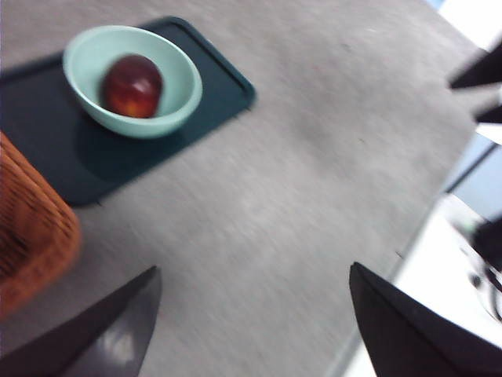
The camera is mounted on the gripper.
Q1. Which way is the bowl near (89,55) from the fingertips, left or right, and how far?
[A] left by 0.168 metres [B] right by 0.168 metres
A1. A

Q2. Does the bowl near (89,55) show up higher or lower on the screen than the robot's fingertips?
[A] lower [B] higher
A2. B

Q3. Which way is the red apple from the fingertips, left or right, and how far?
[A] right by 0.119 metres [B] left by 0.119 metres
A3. B

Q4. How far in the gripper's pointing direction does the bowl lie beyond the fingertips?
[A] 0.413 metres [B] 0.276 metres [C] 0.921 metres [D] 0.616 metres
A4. B

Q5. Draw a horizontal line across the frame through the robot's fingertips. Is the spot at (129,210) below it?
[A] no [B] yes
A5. A

